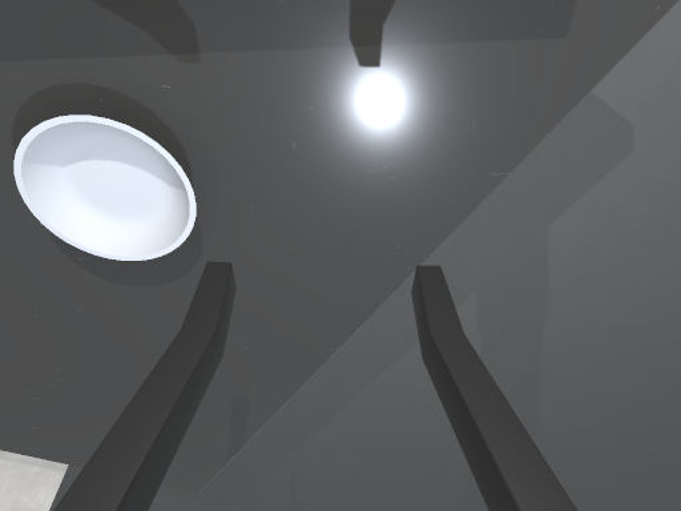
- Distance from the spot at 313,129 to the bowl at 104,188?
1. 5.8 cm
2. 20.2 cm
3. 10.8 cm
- 3
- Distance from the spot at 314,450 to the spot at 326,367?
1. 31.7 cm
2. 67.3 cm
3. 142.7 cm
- 2
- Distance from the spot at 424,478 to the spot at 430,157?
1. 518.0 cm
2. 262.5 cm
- 2
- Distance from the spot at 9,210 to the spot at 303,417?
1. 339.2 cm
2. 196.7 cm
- 2
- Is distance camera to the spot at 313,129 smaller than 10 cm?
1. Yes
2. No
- 2
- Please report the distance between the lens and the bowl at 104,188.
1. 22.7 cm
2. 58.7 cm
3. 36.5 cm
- 1
